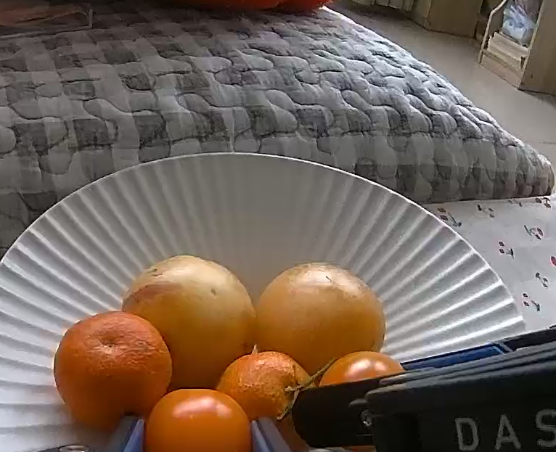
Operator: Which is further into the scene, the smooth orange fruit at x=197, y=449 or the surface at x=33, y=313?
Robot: the surface at x=33, y=313
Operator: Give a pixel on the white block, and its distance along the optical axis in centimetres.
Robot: not in the image
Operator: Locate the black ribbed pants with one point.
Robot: can't see any black ribbed pants
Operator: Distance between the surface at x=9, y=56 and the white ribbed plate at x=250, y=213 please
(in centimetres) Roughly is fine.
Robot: 17 centimetres
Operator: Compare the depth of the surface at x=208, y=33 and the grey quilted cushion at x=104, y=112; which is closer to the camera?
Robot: the grey quilted cushion at x=104, y=112
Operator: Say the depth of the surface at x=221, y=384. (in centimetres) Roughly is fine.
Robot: 17 centimetres
